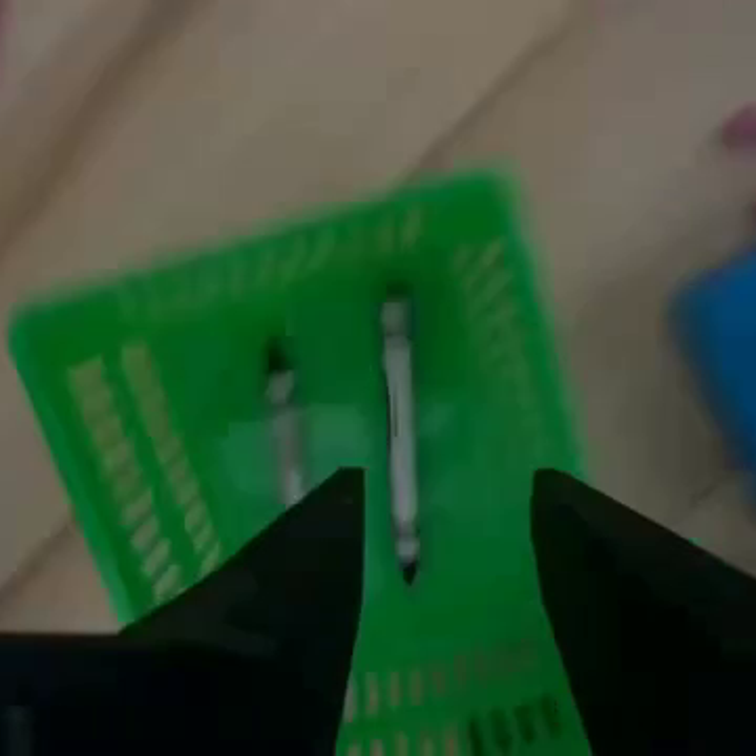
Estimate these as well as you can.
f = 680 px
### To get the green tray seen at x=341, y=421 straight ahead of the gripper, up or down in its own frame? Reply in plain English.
In the end effector's frame, pointing straight at the green tray seen at x=341, y=421 requires the gripper to move down.

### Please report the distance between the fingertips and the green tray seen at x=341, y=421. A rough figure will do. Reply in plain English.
The straight-line distance between the gripper tips and the green tray seen at x=341, y=421 is 101 millimeters.

